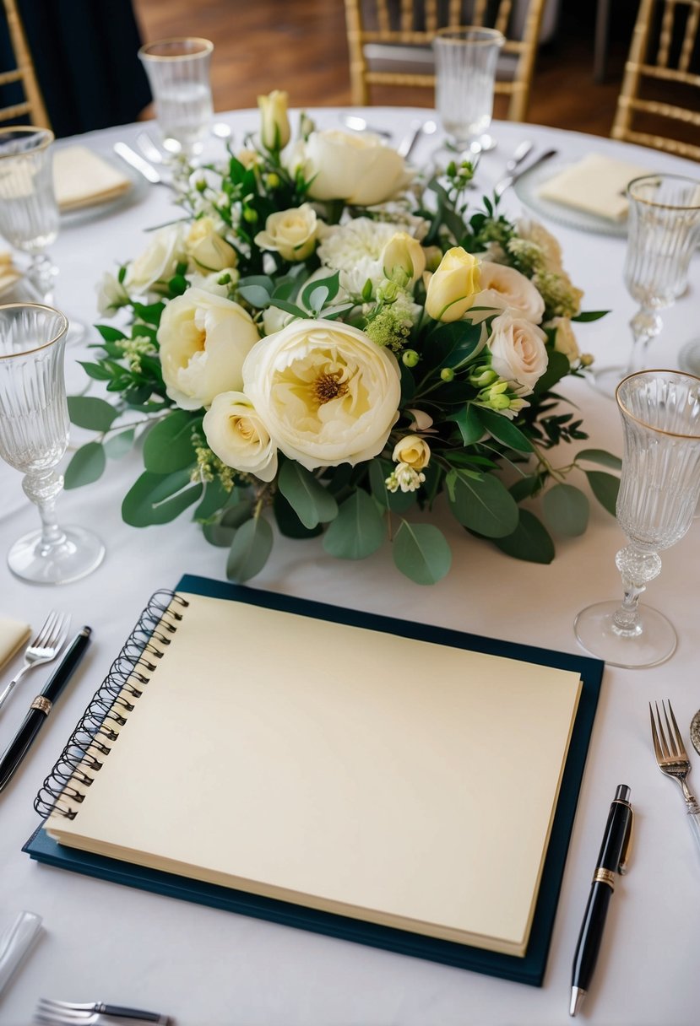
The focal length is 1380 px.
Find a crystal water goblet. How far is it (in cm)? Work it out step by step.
Pixel: (466, 82)
Opposite edges: (464, 151), (467, 24)
Size in the image = sqrt((467 - 464)^2 + (151 - 24)^2) = 127 px
Actual size ≈ 13.1 cm
Depth = focal length * actual size / size in the image = 1380 * 13.1 / 127 = 142.3 cm
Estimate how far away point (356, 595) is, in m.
1.032
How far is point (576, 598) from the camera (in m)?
1.025
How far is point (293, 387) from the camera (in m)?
0.936
